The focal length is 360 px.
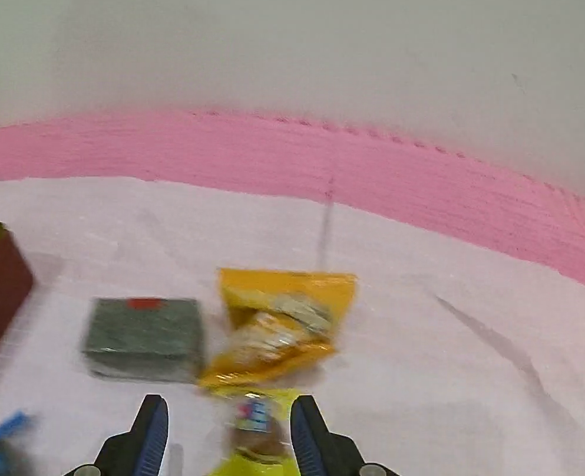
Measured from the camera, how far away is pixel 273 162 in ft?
1.05

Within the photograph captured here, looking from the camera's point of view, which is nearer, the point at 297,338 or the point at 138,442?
the point at 138,442

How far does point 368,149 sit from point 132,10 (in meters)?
0.32

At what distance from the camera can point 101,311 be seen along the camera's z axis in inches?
6.79

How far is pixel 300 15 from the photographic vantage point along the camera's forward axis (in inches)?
14.18

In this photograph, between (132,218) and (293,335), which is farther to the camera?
(132,218)

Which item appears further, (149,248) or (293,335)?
(149,248)

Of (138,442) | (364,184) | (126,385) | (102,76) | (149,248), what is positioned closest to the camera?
(138,442)

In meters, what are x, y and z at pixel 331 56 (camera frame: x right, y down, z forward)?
(0.054, -0.217, 0.395)

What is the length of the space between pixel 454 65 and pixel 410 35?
2.59 inches

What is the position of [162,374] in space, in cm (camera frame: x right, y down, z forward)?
(-6.5, 6.8, 16.6)

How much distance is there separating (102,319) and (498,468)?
246 millimetres

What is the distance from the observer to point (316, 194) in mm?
297

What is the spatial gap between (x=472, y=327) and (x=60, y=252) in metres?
0.29

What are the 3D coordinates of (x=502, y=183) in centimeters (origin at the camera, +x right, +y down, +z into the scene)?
(25.7, -7.7, 38.8)

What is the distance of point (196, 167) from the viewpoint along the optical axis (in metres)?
0.30

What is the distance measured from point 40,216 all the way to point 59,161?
83 mm

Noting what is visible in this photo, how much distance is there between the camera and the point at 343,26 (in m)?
0.37

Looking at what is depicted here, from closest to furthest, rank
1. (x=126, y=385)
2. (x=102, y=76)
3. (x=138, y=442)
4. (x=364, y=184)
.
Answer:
(x=138, y=442)
(x=126, y=385)
(x=364, y=184)
(x=102, y=76)

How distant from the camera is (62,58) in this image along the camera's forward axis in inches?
14.64

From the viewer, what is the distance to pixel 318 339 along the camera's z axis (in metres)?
0.18

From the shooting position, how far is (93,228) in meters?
0.24

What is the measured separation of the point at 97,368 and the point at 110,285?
0.06 metres
